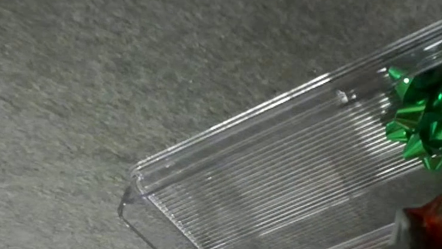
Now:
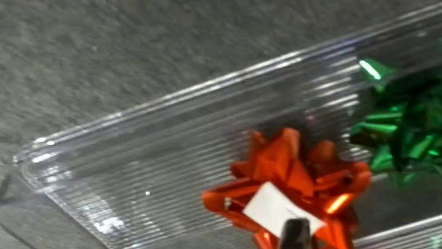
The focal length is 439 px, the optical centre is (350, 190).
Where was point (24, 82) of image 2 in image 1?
[140, 112]
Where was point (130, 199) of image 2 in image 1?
[214, 203]
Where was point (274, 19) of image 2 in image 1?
[319, 44]
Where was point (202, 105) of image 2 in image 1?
[268, 119]
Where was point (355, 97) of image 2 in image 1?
[387, 100]
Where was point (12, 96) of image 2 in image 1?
[132, 124]
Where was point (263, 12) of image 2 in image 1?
[310, 40]
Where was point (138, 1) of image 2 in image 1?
[221, 43]
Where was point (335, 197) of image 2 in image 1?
moved
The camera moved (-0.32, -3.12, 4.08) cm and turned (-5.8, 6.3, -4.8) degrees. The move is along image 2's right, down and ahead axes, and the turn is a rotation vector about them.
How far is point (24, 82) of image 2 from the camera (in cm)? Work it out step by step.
In image 1: (140, 112)
Lens distortion: small
Corrected for the turn = (140, 112) rotated by (5.8, -6.3, 4.8) degrees = (81, 37)
Disparity in x = 81 − 24 = 57 px
Pixels from centre = 81 − 350 = -269 px
Depth = (focal length × move right − pixels from centre × move ahead) / disparity = (439 × (-0.32) − (-269) × 4.08) / 57 = (-140.48 − (-1097.52)) / 57 = 957.04 / 57 = 16.8 cm
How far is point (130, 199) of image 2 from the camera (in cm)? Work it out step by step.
In image 1: (214, 203)
Lens distortion: small
Corrected for the turn = (214, 203) rotated by (5.8, -6.3, 4.8) degrees = (160, 144)
Disparity in y = 144 − 199 = -55 px
Pixels from centre = 144 − 190 = -46 px
Depth = (focal length × move down − pixels from centre × move ahead) / disparity = (439 × (-3.12) − (-46) × 4.08) / (-55) = (-1369.68 − (-187.68)) / (-55) = -1182 / (-55) = 21.5 cm
